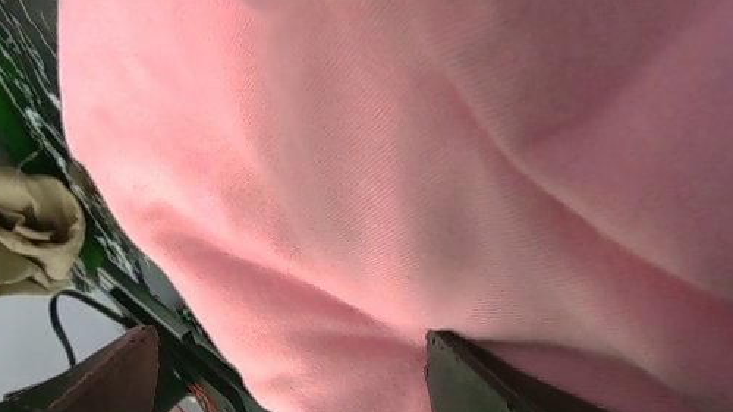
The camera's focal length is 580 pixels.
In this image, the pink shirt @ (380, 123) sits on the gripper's right.
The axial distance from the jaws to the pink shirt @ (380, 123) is 0.8 cm.
